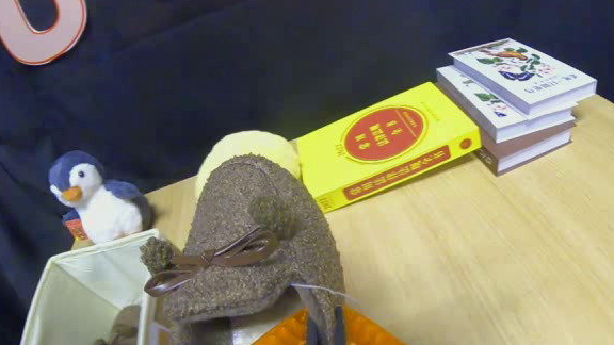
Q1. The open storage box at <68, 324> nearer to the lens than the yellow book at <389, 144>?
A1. Yes

